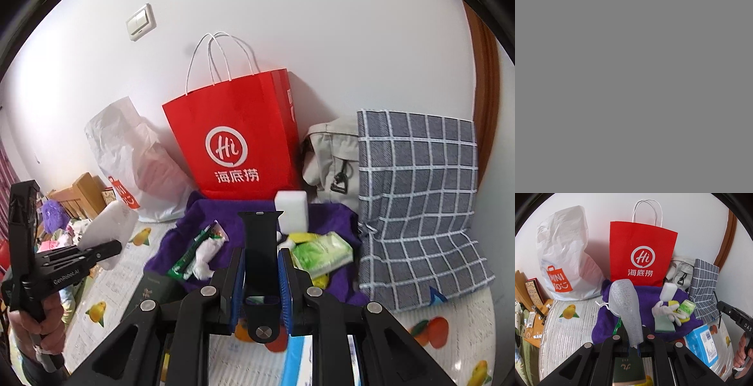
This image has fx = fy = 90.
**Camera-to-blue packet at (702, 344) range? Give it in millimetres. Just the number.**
194

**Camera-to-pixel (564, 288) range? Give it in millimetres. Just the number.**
236

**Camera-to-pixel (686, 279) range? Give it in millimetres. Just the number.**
375

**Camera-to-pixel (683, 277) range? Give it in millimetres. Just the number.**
375

